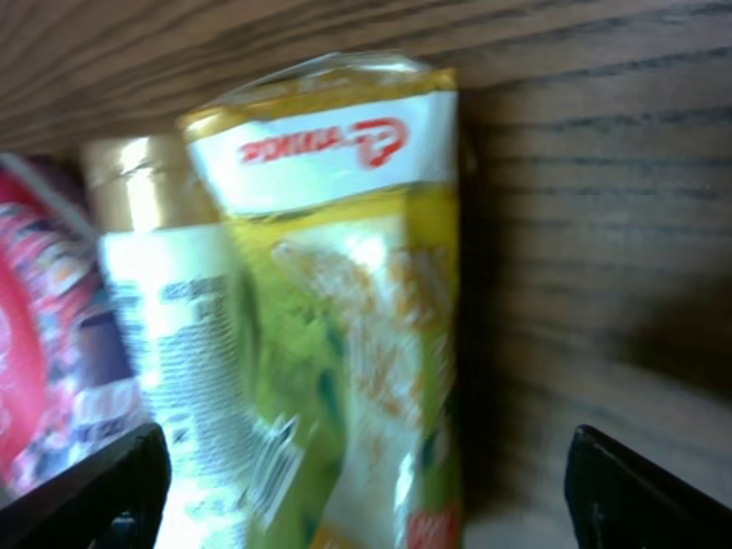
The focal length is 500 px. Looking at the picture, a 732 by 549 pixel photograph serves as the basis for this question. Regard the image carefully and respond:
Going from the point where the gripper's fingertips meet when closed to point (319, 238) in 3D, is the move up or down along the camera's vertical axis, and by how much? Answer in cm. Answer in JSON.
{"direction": "up", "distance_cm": 4.1}

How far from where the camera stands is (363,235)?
87mm

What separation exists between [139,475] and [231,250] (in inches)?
2.67

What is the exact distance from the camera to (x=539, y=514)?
0.13 m

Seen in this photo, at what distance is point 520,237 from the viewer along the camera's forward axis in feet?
0.40

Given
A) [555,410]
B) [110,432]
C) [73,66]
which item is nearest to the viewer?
[555,410]

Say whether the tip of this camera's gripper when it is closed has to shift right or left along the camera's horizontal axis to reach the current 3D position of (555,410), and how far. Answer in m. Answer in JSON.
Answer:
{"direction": "right", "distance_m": 0.048}

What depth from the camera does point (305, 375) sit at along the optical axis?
0.416 feet

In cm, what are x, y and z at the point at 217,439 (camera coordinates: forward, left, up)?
(14.2, 4.3, -4.8)

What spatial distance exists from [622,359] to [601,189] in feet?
0.13

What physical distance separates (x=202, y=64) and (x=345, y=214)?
0.392 feet

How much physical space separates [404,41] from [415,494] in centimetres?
10.8

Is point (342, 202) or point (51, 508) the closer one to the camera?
point (51, 508)

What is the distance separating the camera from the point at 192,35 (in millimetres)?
173

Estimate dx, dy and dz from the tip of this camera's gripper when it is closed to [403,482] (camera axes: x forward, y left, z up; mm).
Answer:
(0, -8, -6)

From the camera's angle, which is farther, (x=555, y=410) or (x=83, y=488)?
(x=555, y=410)

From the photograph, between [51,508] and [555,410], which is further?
[555,410]

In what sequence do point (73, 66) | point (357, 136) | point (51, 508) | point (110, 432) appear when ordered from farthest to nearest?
point (73, 66), point (110, 432), point (357, 136), point (51, 508)

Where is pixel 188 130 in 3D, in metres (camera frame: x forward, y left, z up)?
(0.097, 0.035, 0.029)

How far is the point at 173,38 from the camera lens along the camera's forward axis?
0.587 feet

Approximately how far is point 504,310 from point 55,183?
0.616 ft

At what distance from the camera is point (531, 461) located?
130 mm

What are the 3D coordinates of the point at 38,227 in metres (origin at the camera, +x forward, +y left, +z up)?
(0.175, 0.117, 0.017)

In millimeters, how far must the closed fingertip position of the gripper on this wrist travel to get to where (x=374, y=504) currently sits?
14

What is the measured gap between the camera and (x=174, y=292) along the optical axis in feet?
0.44

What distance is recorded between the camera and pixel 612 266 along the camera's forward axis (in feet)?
0.36
